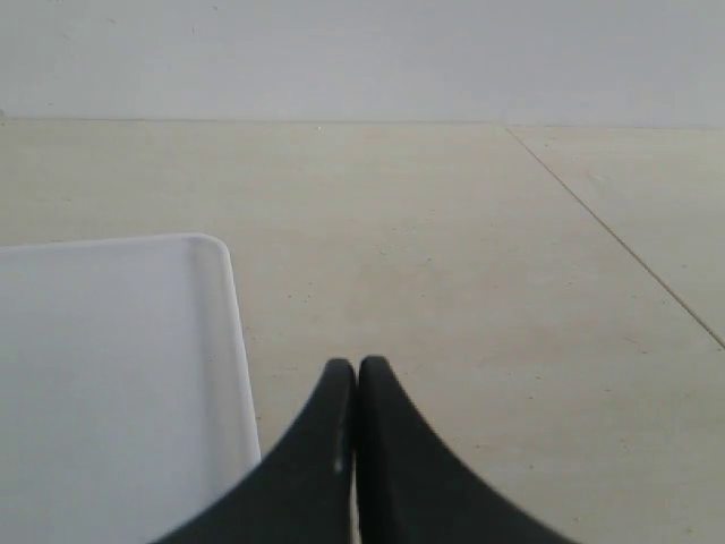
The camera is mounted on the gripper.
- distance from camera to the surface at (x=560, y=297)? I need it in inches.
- 17.5 in
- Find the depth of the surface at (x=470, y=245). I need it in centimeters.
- 49.4 cm
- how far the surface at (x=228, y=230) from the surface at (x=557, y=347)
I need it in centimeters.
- 27.7 cm
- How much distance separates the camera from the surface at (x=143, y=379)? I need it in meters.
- 0.337 m
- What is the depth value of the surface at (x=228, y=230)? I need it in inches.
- 18.7 in
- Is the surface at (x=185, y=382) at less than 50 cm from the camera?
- yes
